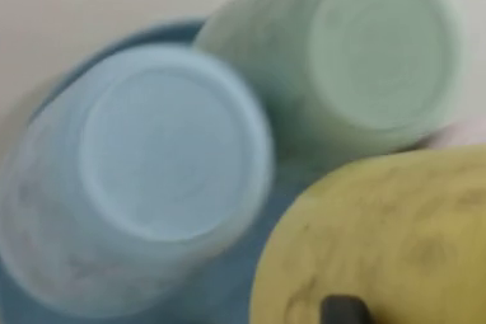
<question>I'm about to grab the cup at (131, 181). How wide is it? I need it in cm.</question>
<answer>Around 6.1 centimeters</answer>
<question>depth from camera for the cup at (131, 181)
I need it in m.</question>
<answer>Around 0.185 meters</answer>
